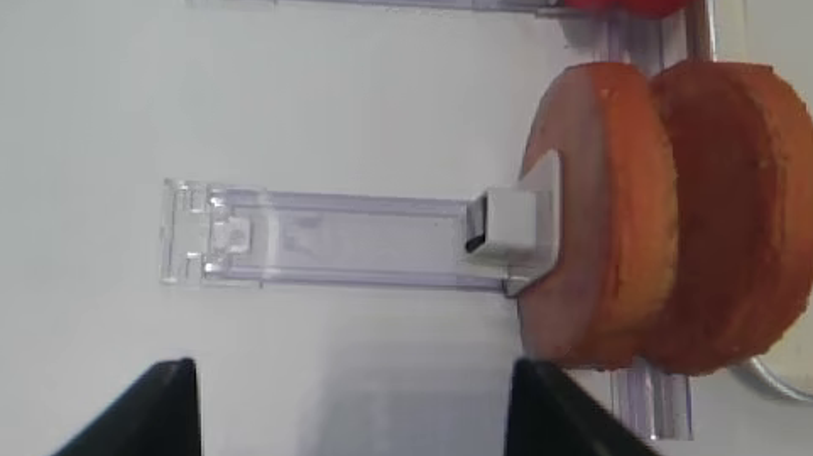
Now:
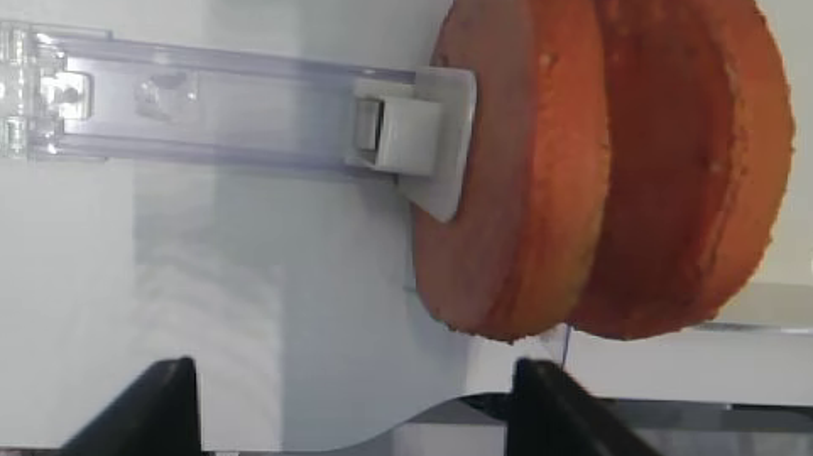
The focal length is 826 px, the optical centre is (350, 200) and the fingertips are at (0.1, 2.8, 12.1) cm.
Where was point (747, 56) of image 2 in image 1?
[763, 82]
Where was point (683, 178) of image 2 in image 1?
[741, 185]
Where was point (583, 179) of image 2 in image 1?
[656, 188]
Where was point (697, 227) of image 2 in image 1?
[763, 215]
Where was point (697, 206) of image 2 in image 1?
[757, 200]
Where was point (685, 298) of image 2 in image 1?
[771, 282]
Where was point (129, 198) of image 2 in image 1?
[279, 317]
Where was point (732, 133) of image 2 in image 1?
[768, 134]
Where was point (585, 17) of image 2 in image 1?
[631, 70]
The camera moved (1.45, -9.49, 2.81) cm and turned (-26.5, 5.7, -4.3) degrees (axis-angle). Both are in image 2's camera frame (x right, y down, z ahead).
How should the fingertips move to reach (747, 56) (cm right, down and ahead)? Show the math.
In image 1: (763, 82)
Lens distortion: small
With the camera's turn undone = (763, 82) rotated by (26.5, -5.7, 4.3) degrees = (753, -315)
Parallax in y = -315 - 56 = -371 px
Pixels from centre = -315 - 200 = -515 px
Depth = (focal length · move down - pixels from centre · move ahead) / parallax = (826 · (-9.49) - (-515) · 2.81) / (-371) = (-7838.74 - (-1447.15)) / (-371) = -6391.59 / (-371) = 17.2 cm
Right of the camera = (x - centre x) · depth / focal length = (747 - 350) · 17.2 / 826 = 8.3 cm
Down from the camera = (y - centre y) · depth / focal length = (56 - 200) · 17.2 / 826 = -3.0 cm
Offset = (right, down, depth) - fingertips = (8.3, -3.0, 17.2) - (0.1, 2.8, 12.1) = (8.2, -5.8, 5.1) cm
If I closed now, would that point be between the fingertips? no
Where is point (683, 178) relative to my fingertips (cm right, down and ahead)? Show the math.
In image 1: (741, 185)
Lens distortion: small
With the camera's turn undone = (741, 185) rotated by (26.5, -5.7, 4.3) degrees = (697, -190)
Parallax in y = -190 - 178 = -368 px
Pixels from centre = -190 - 200 = -390 px
Depth = (focal length · move down - pixels from centre · move ahead) / parallax = (826 · (-9.49) - (-390) · 2.81) / (-368) = (-7838.74 - (-1095.9)) / (-368) = -6742.84 / (-368) = 18.3 cm
Right of the camera = (x - centre x) · depth / focal length = (683 - 350) · 18.3 / 826 = 7.4 cm
Down from the camera = (y - centre y) · depth / focal length = (178 - 200) · 18.3 / 826 = -0.5 cm
Offset = (right, down, depth) - fingertips = (7.4, -0.5, 18.3) - (0.1, 2.8, 12.1) = (7.3, -3.3, 6.2) cm
If I closed now, would that point be between the fingertips? no
